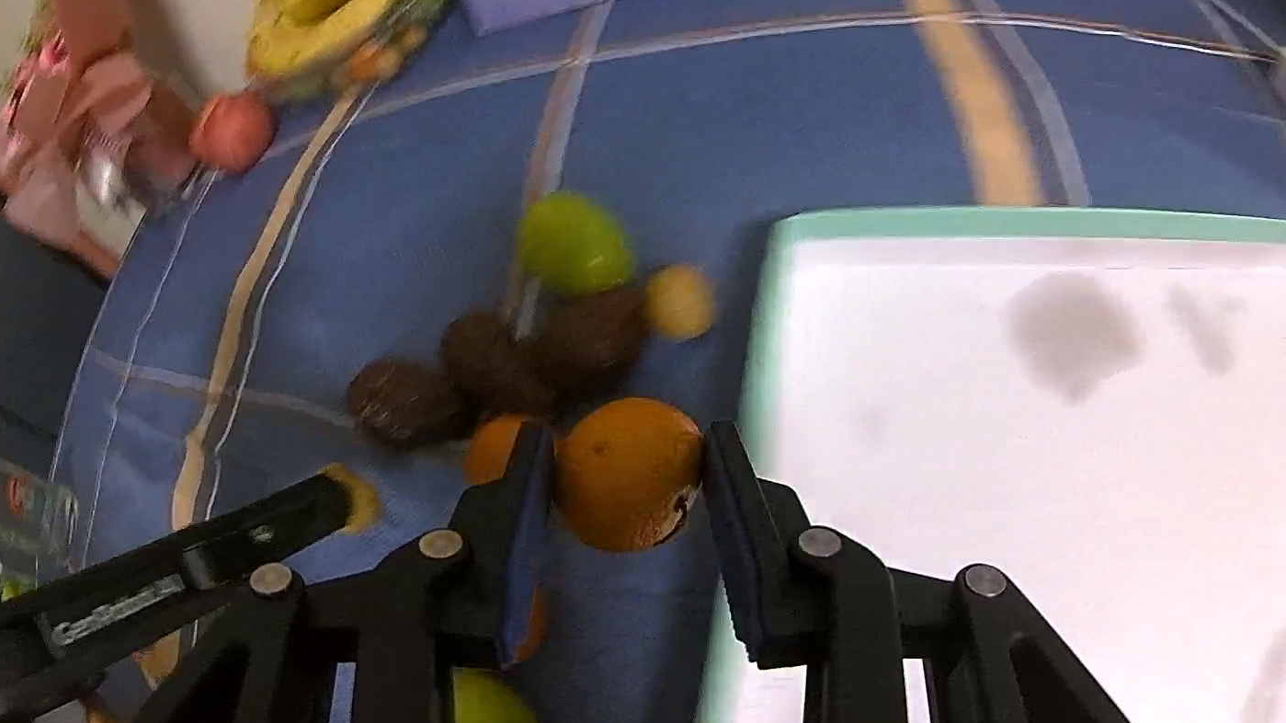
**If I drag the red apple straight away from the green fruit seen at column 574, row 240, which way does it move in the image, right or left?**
left

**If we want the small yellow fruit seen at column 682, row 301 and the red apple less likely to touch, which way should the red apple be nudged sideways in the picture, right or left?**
left

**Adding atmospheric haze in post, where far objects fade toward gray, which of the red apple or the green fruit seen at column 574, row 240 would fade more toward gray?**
the red apple

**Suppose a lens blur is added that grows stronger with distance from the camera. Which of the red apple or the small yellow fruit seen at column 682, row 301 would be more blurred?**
the red apple

